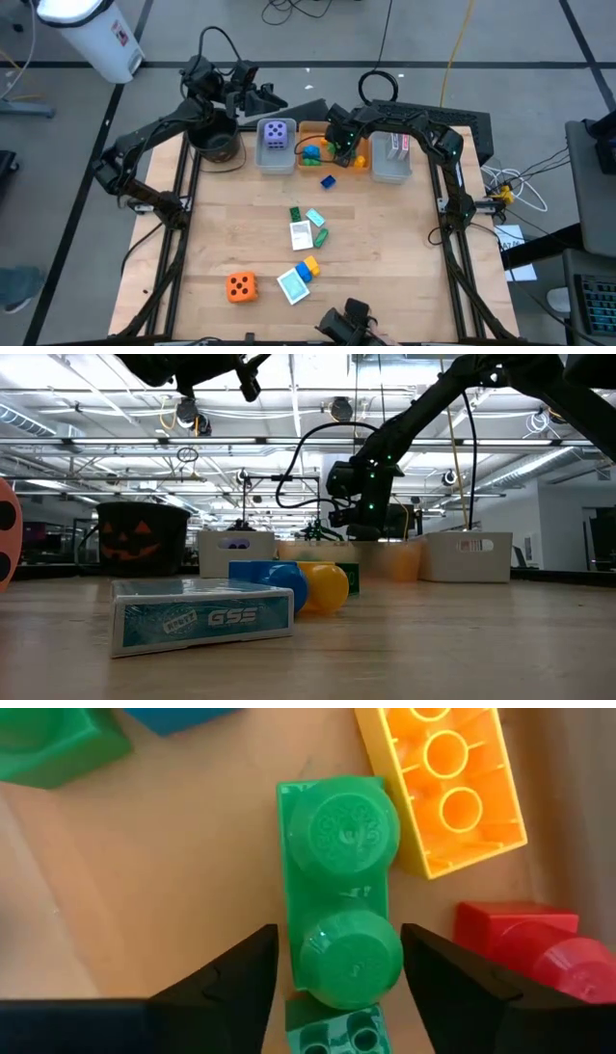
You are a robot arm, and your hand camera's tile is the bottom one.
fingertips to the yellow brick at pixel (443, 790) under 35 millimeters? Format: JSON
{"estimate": false}
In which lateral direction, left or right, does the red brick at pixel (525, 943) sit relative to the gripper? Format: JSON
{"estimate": "right"}
